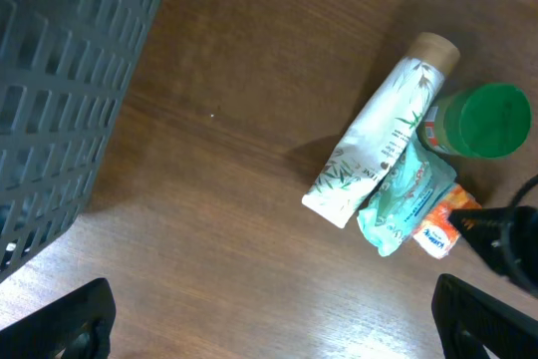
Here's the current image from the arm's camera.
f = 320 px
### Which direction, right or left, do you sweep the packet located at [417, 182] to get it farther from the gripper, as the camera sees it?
Right

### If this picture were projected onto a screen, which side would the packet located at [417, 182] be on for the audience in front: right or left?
Right

